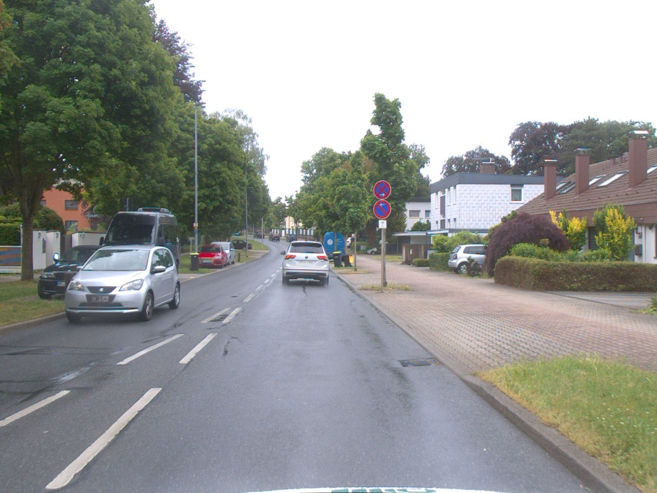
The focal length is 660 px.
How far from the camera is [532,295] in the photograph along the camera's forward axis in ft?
58.3

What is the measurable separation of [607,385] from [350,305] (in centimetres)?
1048

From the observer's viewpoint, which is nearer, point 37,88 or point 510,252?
point 37,88

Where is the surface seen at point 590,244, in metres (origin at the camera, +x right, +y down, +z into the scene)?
(12.32, -0.09, 30.85)

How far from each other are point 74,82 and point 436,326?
1500 centimetres

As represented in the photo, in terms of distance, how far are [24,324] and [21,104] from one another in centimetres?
932

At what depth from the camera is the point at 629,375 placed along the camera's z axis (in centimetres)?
652

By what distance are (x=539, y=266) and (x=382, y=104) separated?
25.2ft

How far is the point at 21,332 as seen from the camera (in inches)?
466

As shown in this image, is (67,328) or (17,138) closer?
(67,328)

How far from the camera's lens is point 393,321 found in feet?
43.3

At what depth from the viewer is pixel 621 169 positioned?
33.9m

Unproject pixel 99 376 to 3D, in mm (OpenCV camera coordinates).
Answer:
(-2715, 1468, 7983)

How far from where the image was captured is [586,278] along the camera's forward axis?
21256 millimetres

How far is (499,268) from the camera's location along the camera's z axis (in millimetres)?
25399

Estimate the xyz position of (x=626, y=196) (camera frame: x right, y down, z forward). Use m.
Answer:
(12.56, -2.02, 27.53)

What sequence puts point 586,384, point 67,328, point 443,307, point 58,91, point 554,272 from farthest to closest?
point 58,91, point 554,272, point 443,307, point 67,328, point 586,384

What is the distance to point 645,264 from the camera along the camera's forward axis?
2137cm

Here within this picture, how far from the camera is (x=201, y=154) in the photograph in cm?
4279

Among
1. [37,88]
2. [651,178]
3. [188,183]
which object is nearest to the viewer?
[37,88]

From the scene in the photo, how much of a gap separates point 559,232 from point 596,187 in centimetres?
561

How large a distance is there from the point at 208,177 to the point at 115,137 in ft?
70.4

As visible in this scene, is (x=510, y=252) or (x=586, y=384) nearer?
(x=586, y=384)
